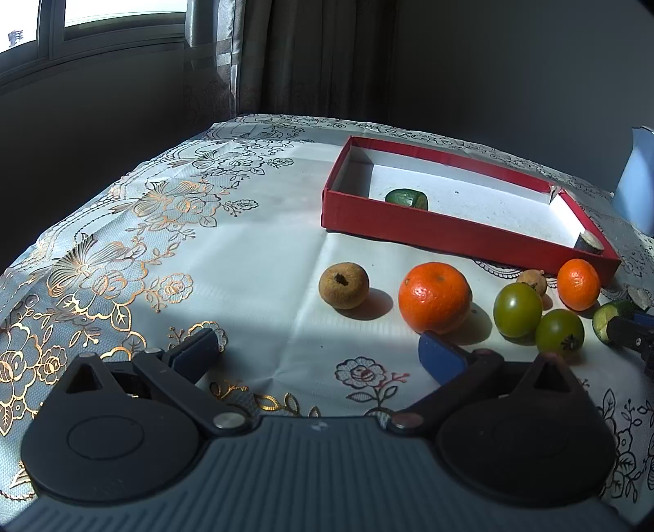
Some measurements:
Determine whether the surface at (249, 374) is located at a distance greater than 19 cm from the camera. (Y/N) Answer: N
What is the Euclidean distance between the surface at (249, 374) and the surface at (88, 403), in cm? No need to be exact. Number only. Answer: 9
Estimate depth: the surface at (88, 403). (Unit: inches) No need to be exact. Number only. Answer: 2
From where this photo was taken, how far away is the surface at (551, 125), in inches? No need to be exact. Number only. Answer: 38
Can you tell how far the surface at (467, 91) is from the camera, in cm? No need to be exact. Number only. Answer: 106
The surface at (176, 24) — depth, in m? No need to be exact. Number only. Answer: 0.55
